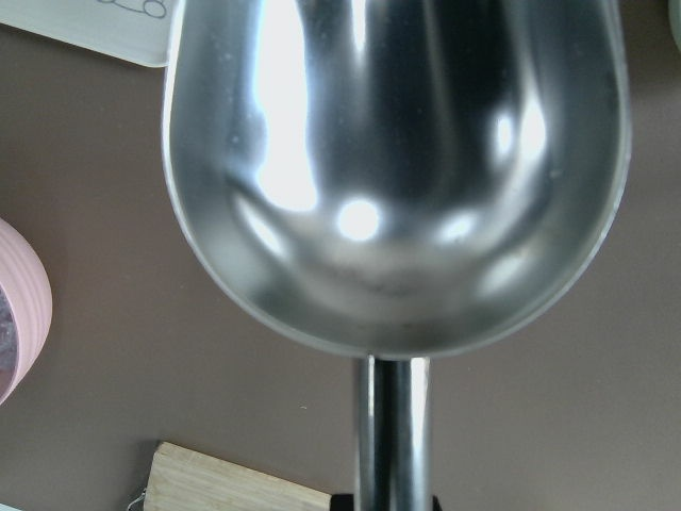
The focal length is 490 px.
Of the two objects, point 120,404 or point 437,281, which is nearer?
point 437,281

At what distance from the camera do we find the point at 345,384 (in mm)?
465

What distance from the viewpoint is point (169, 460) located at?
49.5 centimetres

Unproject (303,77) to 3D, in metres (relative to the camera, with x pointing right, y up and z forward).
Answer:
(-0.010, 0.048, 0.133)

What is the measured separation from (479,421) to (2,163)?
0.489 metres

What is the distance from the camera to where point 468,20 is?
13.0 centimetres

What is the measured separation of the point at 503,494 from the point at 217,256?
1.529ft

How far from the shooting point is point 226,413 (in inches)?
19.29

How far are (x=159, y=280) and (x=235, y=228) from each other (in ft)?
1.144

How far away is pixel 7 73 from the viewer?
0.405m

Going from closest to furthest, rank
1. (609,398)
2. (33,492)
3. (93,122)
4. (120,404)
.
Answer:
(93,122), (609,398), (120,404), (33,492)

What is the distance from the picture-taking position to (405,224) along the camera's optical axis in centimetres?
13.4

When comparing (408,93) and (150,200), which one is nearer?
(408,93)

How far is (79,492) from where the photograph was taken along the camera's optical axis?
54.6 centimetres

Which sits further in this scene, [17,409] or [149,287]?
[17,409]

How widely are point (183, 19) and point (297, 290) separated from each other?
0.256 feet

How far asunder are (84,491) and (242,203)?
559 mm

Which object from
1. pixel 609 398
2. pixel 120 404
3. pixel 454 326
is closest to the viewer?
pixel 454 326

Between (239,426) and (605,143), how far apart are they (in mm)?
447

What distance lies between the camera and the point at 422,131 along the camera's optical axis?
13.4 cm

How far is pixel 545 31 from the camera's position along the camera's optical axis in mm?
131

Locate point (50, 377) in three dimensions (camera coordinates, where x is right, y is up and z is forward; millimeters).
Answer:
(-297, -126, 500)

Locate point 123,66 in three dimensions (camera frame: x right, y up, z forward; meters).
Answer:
(-0.174, 0.150, 0.393)
